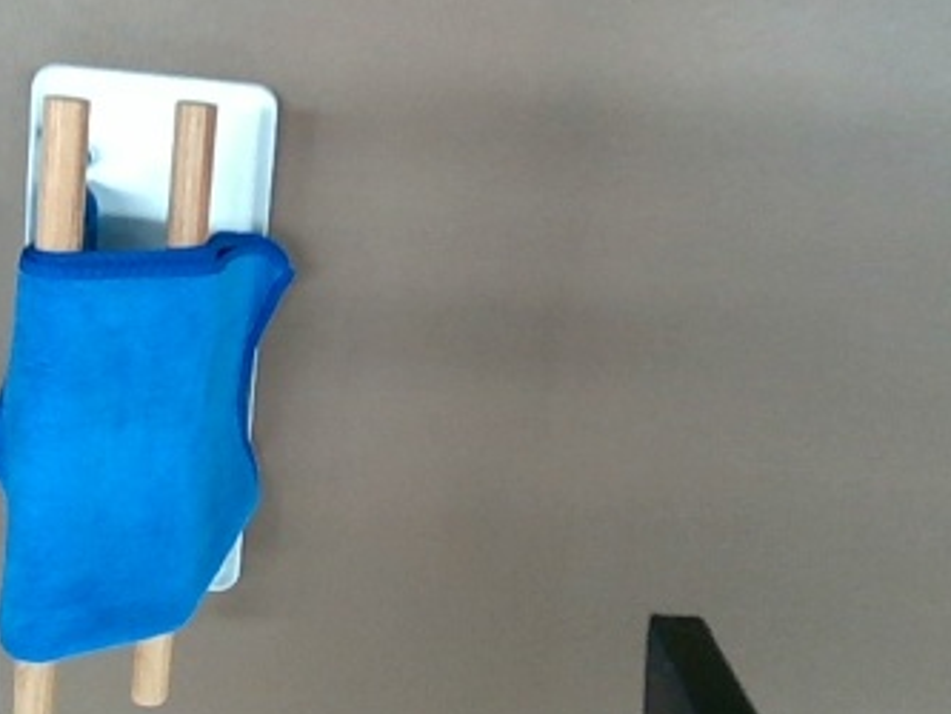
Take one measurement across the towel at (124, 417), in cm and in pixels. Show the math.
True span ≈ 15.2 cm
Opposite edges: (87, 649), (151, 251)
Span in pixels = √((151 − 87)² + (649 − 251)²) = 403 px
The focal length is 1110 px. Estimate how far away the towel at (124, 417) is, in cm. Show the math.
Depth = focal length × true span / span in pixels = 1110 × 15.2 / 403 = 41.9 cm
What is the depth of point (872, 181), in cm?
53.8
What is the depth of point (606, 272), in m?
0.532
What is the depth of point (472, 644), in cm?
56.2
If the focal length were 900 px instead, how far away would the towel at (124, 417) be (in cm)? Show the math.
Depth = focal length × true span / span in pixels = 900 × 15.2 / 403 = 33.9 cm
